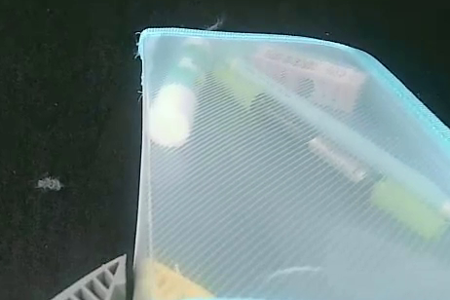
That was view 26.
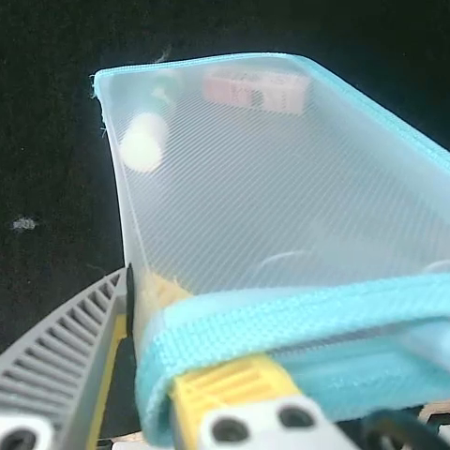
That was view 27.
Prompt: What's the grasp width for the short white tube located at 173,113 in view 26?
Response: 2.2cm.

